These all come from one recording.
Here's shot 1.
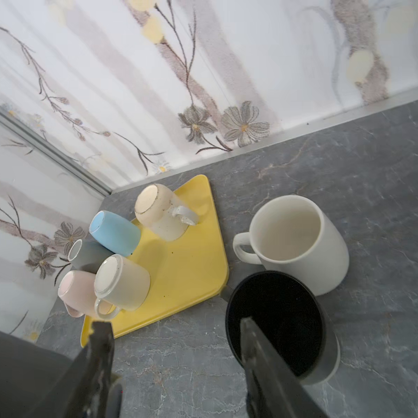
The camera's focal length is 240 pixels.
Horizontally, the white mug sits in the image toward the right.
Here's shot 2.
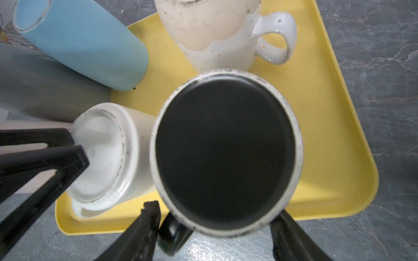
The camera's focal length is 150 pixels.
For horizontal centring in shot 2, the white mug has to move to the right.
